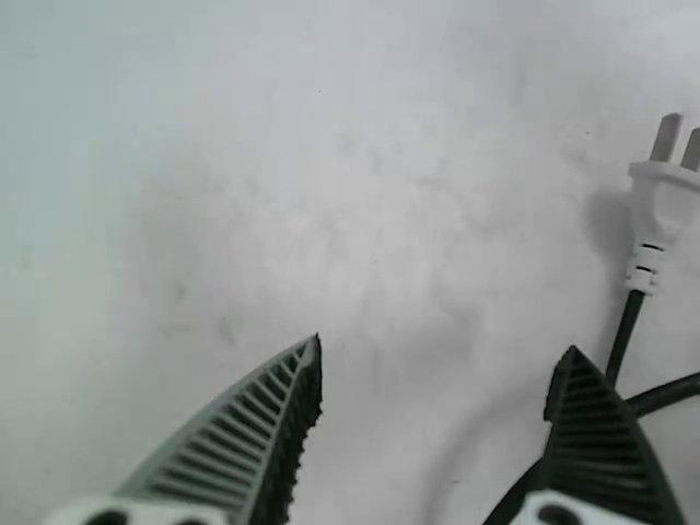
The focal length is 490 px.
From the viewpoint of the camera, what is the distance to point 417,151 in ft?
0.603

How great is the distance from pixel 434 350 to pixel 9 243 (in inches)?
7.37

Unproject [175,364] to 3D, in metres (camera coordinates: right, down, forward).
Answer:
(-0.065, 0.038, 0.183)

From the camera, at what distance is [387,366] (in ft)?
0.542

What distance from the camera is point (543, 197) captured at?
0.553ft

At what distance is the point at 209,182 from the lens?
0.660ft

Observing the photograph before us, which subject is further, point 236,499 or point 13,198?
point 13,198

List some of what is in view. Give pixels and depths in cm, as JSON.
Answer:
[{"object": "plug", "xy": [660, 193], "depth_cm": 16.0}]

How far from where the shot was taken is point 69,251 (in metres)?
0.208

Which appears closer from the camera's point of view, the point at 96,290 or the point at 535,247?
the point at 535,247

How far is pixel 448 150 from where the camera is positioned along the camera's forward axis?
18.1 centimetres

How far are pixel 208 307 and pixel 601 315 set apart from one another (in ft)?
0.444

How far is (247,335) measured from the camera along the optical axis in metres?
0.180

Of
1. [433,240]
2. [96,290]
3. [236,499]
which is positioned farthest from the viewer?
[96,290]

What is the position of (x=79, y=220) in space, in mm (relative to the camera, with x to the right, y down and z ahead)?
(-115, -18, 211)

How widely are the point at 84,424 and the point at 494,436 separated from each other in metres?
0.148

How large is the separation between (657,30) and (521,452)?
154 mm

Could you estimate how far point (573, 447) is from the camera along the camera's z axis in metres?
0.084
